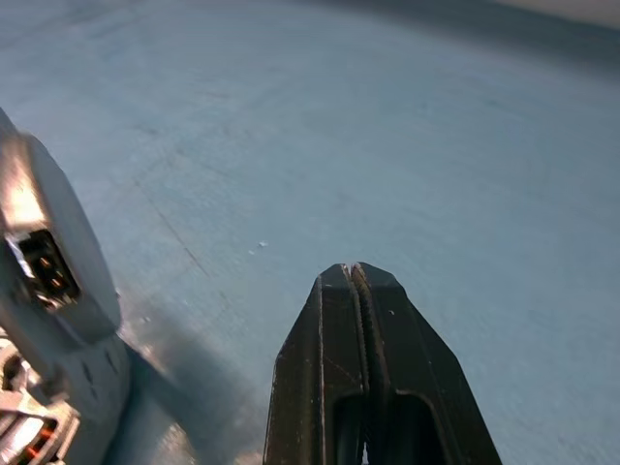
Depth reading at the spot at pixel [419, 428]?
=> 2.4 in
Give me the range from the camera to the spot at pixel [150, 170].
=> 10.2 in
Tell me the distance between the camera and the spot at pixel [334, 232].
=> 8.6 in
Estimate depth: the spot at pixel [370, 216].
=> 9.0 in
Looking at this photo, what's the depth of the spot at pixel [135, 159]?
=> 10.5 in
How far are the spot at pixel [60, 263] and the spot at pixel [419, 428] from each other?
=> 3.1 in
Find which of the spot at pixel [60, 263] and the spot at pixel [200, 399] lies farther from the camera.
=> the spot at pixel [200, 399]
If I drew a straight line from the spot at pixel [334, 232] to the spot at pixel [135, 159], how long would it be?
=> 6.0 in
